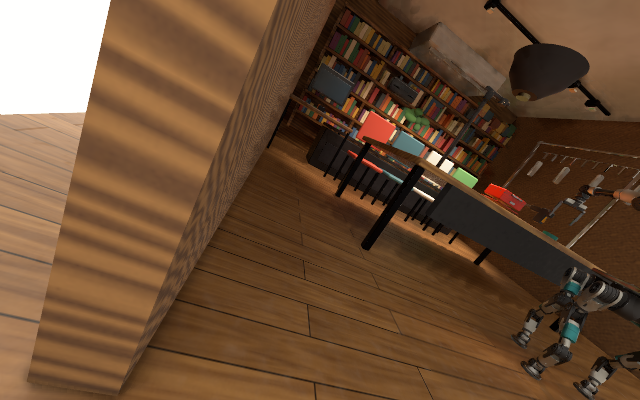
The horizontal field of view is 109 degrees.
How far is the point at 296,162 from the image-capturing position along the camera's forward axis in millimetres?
3272

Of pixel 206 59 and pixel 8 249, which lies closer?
pixel 206 59

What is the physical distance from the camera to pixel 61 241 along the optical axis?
314mm

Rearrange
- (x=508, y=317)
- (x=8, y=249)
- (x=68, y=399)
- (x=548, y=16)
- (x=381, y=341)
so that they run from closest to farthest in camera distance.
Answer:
1. (x=68, y=399)
2. (x=8, y=249)
3. (x=381, y=341)
4. (x=508, y=317)
5. (x=548, y=16)

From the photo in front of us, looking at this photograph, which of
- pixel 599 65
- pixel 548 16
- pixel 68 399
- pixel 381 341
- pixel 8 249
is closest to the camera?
pixel 68 399

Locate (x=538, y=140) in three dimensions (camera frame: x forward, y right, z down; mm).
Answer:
(4406, 4168, -1135)

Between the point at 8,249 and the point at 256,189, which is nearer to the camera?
the point at 8,249

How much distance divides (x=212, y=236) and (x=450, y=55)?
4520mm

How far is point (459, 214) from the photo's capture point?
1566mm

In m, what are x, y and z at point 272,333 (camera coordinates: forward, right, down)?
(0.719, -0.148, 0.416)

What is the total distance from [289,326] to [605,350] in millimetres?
4169

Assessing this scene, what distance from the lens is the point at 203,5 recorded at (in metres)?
0.240

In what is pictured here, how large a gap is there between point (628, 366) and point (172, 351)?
240.3 cm

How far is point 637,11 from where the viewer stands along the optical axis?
6.769 feet

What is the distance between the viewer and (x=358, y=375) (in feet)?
2.442

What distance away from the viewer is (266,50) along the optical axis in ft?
1.014

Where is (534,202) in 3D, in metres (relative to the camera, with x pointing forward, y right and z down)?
(4.020, 3.733, 0.044)

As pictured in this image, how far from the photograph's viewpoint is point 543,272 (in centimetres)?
187.9

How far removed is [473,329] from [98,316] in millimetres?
1837

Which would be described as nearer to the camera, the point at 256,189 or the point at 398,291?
the point at 398,291

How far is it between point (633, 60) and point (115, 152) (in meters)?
4.495

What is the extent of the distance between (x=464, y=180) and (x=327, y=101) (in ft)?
8.749

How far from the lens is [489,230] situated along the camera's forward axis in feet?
5.409
